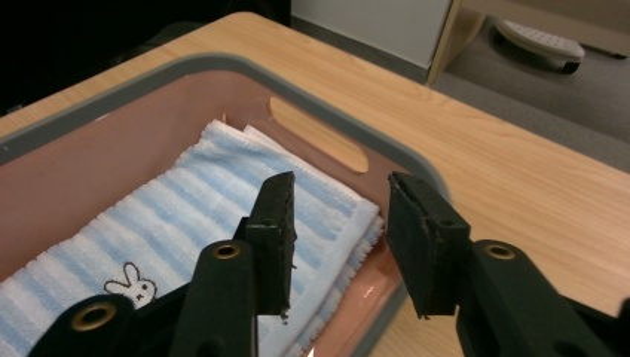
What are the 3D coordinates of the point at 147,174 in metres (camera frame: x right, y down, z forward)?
(-0.121, -0.002, 0.233)

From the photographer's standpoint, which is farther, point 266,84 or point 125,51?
point 125,51

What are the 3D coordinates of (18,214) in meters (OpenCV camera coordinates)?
(-0.164, 0.020, 0.178)

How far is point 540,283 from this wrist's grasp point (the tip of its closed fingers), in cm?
6.4

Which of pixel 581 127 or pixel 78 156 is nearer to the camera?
pixel 78 156

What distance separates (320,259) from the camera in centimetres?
19.0

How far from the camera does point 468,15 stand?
4.199 ft

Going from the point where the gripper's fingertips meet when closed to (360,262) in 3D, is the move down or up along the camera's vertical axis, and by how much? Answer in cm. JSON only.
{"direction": "down", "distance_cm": 4.4}

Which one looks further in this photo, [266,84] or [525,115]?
[525,115]

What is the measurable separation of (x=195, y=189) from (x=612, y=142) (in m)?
1.499

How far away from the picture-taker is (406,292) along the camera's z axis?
11.3cm

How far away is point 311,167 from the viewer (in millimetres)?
217

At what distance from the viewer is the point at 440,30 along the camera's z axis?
1192mm

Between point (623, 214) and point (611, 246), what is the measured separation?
38mm

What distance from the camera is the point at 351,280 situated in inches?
8.06

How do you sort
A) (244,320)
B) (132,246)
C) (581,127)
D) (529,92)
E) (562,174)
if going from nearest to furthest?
(244,320) < (132,246) < (562,174) < (581,127) < (529,92)

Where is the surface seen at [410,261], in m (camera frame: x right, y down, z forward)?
(0.025, 0.022, 0.085)

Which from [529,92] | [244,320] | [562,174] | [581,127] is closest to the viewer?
[244,320]

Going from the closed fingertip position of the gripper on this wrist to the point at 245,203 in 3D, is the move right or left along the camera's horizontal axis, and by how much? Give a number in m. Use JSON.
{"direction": "left", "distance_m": 0.055}

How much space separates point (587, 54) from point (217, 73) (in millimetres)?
1968

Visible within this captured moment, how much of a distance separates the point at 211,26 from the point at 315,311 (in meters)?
0.391

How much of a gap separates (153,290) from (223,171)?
8.8cm

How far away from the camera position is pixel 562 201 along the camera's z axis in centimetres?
25.7

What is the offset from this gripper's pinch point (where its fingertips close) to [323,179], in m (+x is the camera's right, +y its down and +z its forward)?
(-0.003, -0.006, 0.098)

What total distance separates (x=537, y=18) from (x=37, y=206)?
1.307 metres

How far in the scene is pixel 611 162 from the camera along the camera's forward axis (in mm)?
1094

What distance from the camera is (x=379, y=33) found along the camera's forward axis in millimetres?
1333
